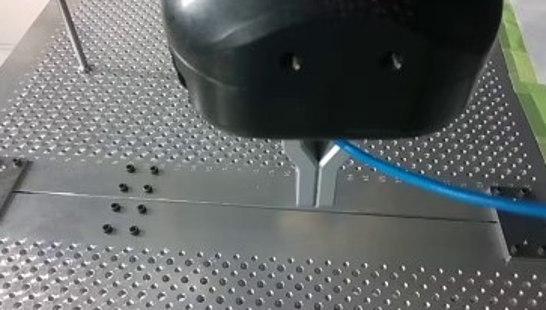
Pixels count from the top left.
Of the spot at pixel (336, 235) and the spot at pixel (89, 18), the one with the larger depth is the spot at pixel (89, 18).
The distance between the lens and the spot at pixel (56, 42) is 76.4 cm.
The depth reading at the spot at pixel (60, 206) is 54.0 cm.
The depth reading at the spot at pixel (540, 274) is 48.2 cm.
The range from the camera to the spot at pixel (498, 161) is 59.2 cm.
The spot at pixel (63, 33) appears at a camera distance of 78.0 cm.
